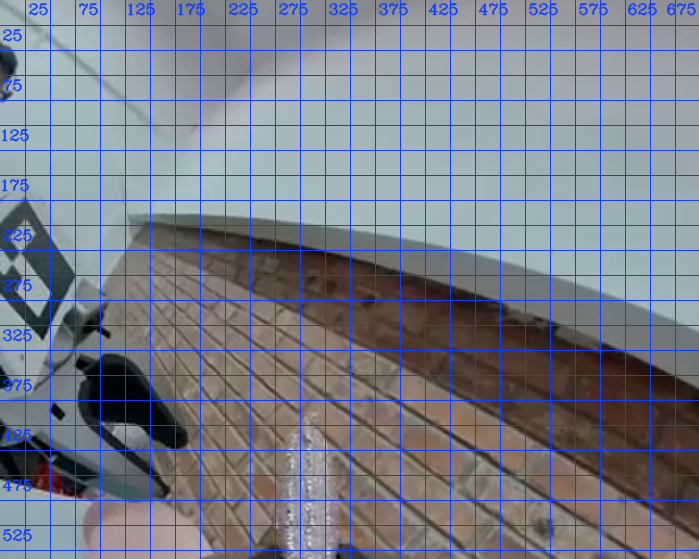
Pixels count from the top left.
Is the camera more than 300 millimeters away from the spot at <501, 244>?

Yes.

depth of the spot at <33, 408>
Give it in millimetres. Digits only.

112

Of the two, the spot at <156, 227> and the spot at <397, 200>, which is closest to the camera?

spot at <397, 200>

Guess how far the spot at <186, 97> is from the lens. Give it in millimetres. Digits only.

2652

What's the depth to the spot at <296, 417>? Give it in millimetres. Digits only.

555

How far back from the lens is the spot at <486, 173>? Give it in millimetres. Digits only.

510

